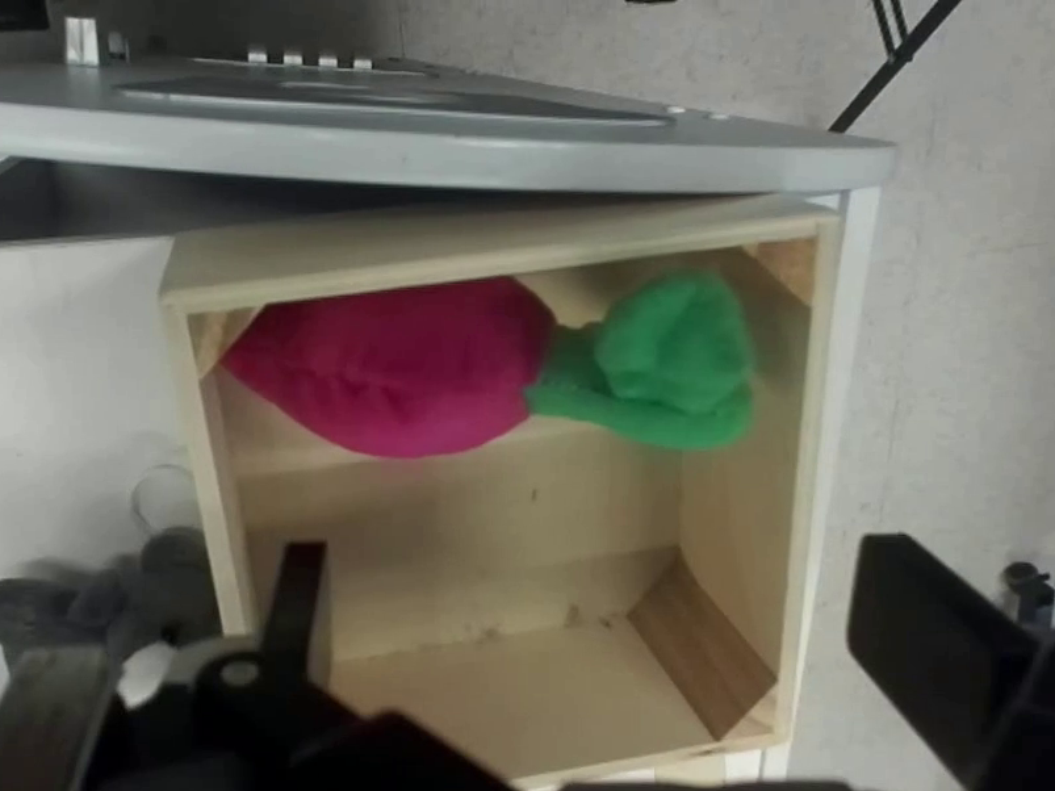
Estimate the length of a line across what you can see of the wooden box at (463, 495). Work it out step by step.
Real size ≈ 13.0 cm
Endpoints: (201, 509), (812, 478)
Size in the image = √((812 - 201)² + (509 - 478)²) = 612 px
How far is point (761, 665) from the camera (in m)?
0.24
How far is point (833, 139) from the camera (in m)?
0.24
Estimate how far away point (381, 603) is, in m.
0.28
